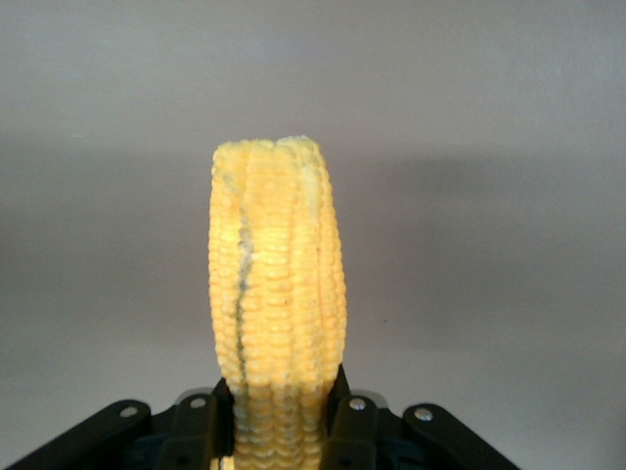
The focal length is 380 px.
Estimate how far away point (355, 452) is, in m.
0.086
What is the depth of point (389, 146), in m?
0.279
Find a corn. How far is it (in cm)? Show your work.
Location: (277, 288)
Edges: (211, 307), (345, 300)
Apparent size = √((345 − 211)² + (307 − 300)²) = 134 px
Actual size ≈ 4.4 cm
Depth = focal length × actual size / apparent size = 380 × 4.4 / 134 = 12.5 cm
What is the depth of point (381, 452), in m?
0.104
